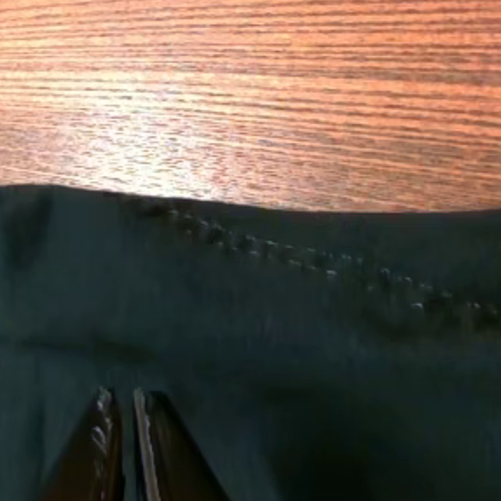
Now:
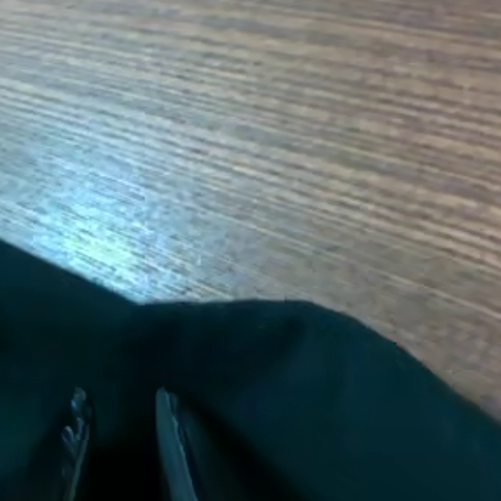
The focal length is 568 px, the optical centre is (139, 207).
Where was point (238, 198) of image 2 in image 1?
[73, 111]
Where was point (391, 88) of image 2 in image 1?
[147, 7]
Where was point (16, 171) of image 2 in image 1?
out of view
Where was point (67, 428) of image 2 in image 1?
on the gripper
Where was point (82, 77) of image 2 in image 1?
out of view
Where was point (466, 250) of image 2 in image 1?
[196, 105]
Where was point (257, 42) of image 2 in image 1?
out of view
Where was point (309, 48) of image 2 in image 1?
out of view
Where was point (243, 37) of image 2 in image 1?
out of view
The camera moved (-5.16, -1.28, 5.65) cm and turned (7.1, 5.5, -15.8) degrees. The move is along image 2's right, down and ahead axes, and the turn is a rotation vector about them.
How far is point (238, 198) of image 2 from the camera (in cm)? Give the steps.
Same point in image 1: (73, 111)
Lens distortion: small
With the camera's turn undone = (73, 111) rotated by (-7.1, -5.5, 15.8) degrees = (38, 159)
Disparity in x = 38 − 238 = -200 px
Pixels from centre = 38 − 139 = -101 px
Depth = (focal length × move right − pixels from centre × move ahead) ÷ disparity = (568 × (-5.16) − (-101) × 5.65) ÷ (-200) = (-2930.88 − (-570.65)) ÷ (-200) = -2360.23 ÷ (-200) = 11.8 cm
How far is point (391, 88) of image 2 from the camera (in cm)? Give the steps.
Same point in image 1: (147, 7)
Lens distortion: small
With the camera's turn undone = (147, 7) rotated by (-7.1, -5.5, 15.8) degrees = (137, 84)
Disparity in x = 137 − 391 = -254 px
Pixels from centre = 137 − 139 = -2 px
Depth = (focal length × move right − pixels from centre × move ahead) ÷ disparity = (568 × (-5.16) − (-2) × 5.65) ÷ (-254) = (-2930.88 − (-11.3)) ÷ (-254) = -2919.58 ÷ (-254) = 11.5 cm
